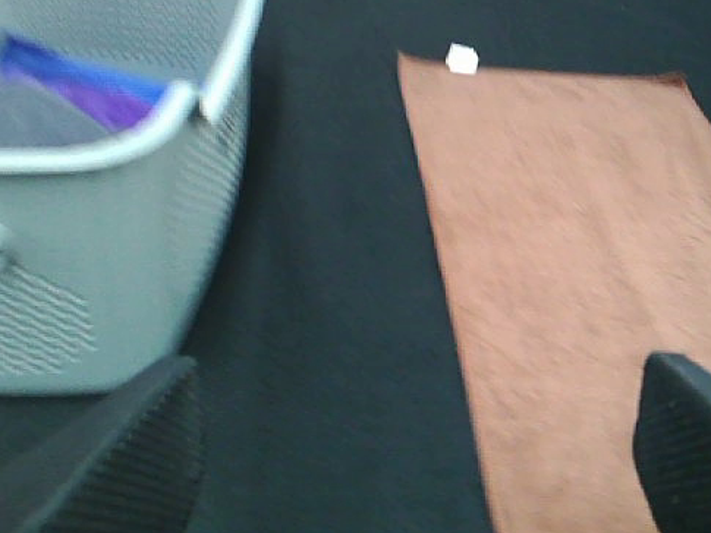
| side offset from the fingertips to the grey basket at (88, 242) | left by 5.9 inches |
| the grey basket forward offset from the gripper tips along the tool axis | 8.4 inches |
